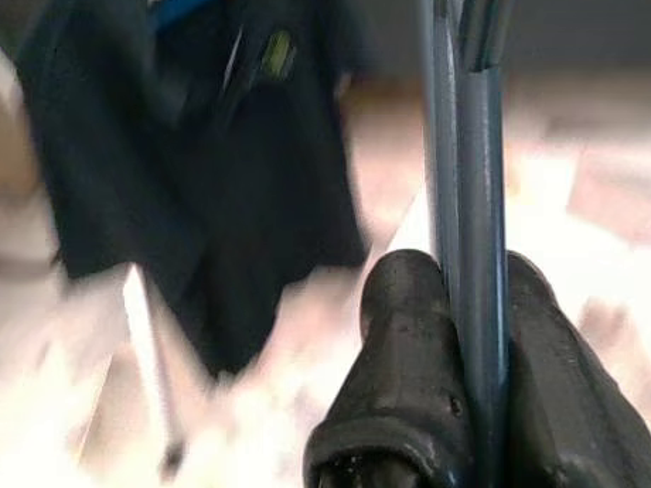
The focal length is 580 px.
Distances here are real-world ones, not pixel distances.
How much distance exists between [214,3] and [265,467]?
0.69m

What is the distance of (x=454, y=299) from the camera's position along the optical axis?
0.223ft

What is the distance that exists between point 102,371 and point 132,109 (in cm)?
73.4

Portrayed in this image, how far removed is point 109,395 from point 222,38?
742mm

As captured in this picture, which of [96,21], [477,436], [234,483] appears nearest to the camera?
[477,436]

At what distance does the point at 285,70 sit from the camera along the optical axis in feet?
2.17

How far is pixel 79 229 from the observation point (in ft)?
1.86

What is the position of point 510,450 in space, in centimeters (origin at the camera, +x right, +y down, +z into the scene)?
(2.0, 2.2, 6.0)

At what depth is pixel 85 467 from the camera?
0.98m

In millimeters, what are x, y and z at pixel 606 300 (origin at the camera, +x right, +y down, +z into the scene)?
(518, 104, 1024)

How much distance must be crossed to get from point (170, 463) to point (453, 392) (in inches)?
38.42

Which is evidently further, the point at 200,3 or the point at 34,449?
the point at 34,449

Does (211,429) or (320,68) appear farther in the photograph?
(211,429)

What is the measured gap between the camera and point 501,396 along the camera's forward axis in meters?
0.06

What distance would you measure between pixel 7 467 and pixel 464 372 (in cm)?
114.6

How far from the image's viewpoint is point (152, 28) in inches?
20.83

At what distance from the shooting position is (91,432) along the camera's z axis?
1.02 metres

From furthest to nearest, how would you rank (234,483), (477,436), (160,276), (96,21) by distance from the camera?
1. (234,483)
2. (160,276)
3. (96,21)
4. (477,436)

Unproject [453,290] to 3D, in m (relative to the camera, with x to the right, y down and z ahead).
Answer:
(0.015, 0.006, 0.068)

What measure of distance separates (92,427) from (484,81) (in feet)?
3.63

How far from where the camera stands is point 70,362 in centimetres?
114.7

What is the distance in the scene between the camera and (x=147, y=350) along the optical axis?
0.91m
